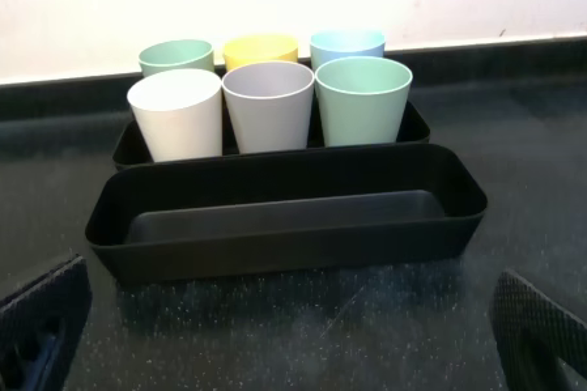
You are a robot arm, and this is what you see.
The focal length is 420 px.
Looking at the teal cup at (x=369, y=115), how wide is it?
2.9 inches
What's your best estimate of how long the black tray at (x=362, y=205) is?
11.2 inches
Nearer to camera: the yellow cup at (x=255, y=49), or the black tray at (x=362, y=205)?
The black tray
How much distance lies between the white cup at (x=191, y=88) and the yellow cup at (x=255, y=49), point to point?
3.9 inches
